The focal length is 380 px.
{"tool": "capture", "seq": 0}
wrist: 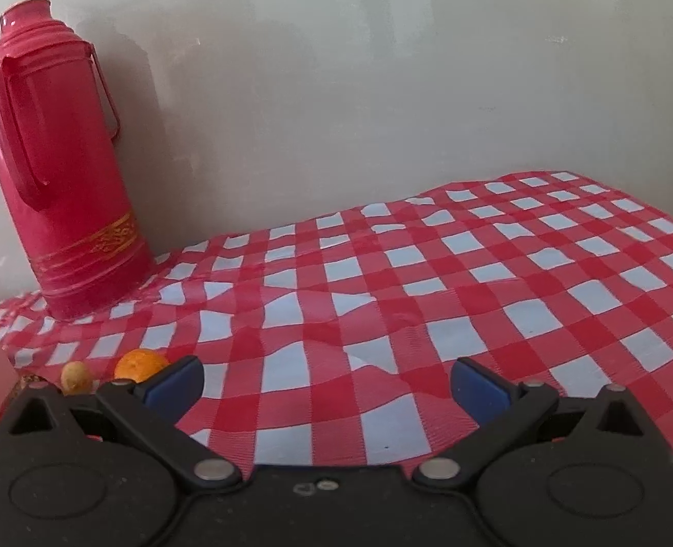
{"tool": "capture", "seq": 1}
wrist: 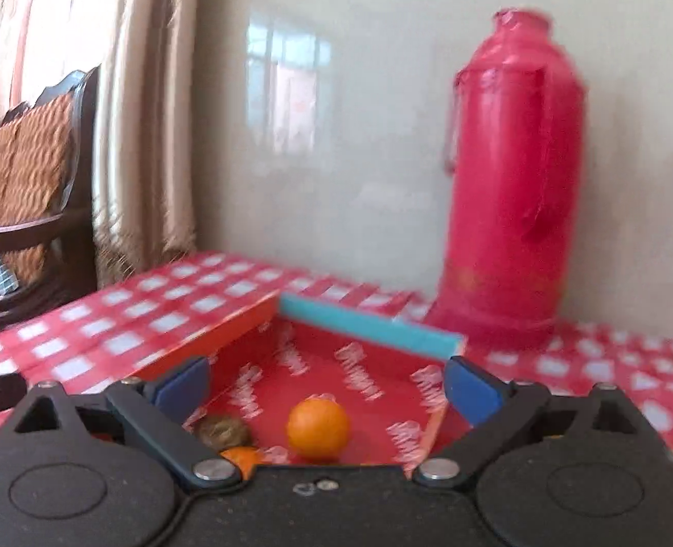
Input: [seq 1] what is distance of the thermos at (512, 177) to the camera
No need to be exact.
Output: 0.32 metres
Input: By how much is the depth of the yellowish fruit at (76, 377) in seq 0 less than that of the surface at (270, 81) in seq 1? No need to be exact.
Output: 0.35 metres
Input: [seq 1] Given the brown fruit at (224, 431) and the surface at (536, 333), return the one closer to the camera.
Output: the brown fruit at (224, 431)
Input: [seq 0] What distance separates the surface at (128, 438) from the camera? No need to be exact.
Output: 0.07 metres
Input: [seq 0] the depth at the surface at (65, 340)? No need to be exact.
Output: 0.30 metres
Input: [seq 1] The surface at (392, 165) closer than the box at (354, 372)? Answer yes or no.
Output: no
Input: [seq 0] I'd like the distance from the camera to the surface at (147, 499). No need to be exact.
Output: 0.05 metres
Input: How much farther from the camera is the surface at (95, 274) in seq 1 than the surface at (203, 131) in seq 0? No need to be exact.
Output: 0.27 metres
